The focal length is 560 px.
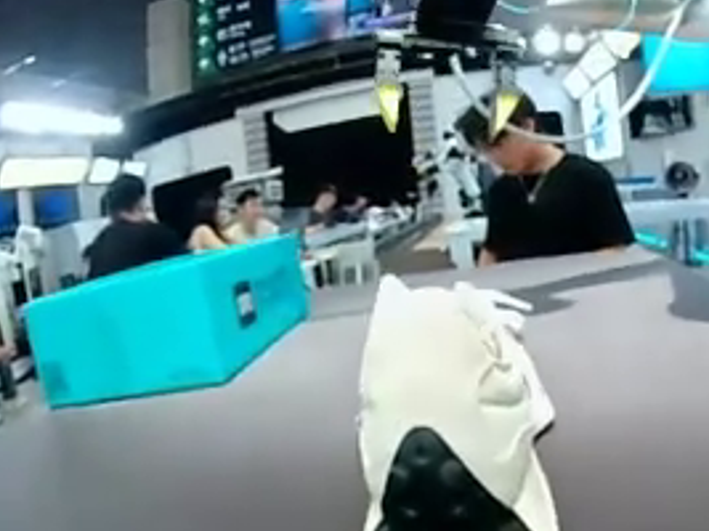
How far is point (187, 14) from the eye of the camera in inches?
236.62

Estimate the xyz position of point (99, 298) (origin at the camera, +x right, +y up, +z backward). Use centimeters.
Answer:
(-31.5, -2.6, -63.5)

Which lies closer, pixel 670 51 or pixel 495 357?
pixel 495 357

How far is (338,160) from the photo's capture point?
19.018 feet

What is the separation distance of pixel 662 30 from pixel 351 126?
520.3 cm

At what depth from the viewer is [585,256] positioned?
43.59 inches

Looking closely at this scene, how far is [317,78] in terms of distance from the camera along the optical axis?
5.926 m

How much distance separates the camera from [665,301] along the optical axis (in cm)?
62.2

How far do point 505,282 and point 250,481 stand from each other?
2.156 ft

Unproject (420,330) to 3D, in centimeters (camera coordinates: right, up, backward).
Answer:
(2.5, -2.5, -21.3)

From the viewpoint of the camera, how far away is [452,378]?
0.664ft

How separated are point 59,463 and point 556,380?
0.468 meters

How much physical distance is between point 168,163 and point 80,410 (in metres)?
6.048

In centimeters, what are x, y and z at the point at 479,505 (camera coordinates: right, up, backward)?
(4.4, -8.9, -19.2)

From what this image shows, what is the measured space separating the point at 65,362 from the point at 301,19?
5.853m

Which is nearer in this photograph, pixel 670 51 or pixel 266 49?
pixel 670 51

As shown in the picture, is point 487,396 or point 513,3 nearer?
point 487,396

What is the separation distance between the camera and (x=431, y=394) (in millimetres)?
202

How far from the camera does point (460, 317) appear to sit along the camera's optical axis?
0.700 feet

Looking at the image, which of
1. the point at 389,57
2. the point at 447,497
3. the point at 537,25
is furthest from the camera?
the point at 537,25

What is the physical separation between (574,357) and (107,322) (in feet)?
1.742

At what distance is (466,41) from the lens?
0.490m

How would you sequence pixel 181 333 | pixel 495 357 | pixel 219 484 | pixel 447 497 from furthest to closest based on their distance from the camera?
pixel 181 333, pixel 219 484, pixel 495 357, pixel 447 497
